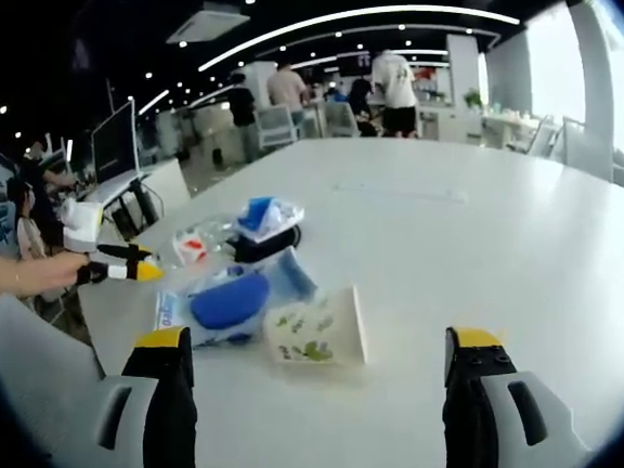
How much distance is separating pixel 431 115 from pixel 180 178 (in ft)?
9.961

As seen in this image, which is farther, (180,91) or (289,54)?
(289,54)

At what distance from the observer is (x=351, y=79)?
259.0 cm

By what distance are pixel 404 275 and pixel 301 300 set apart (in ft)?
0.426

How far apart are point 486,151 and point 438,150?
23.8 centimetres

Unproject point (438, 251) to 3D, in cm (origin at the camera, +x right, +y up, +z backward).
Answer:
(17.7, -2.6, -28.8)

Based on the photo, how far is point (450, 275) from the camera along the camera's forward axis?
248 millimetres

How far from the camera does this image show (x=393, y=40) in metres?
3.781

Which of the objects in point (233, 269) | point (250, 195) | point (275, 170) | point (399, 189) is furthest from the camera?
point (275, 170)

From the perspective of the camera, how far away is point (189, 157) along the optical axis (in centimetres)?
455.8

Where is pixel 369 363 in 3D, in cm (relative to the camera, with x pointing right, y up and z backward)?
(5.2, -11.9, -18.2)

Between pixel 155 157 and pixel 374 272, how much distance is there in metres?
5.449

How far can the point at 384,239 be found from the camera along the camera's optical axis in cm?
33.5

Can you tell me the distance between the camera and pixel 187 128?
4354mm

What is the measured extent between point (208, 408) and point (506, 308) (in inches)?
13.03

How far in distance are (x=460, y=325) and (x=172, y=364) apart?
244mm

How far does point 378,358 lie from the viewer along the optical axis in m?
0.185

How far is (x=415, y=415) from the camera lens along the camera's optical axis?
12.8cm

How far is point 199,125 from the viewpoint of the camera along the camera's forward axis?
4.477 metres

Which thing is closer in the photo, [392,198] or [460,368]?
[460,368]

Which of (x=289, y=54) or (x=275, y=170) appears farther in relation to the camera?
(x=289, y=54)

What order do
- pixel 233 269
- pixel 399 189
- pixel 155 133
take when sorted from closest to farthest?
pixel 233 269, pixel 399 189, pixel 155 133

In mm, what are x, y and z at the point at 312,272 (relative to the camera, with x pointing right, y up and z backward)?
(1, -51, -301)
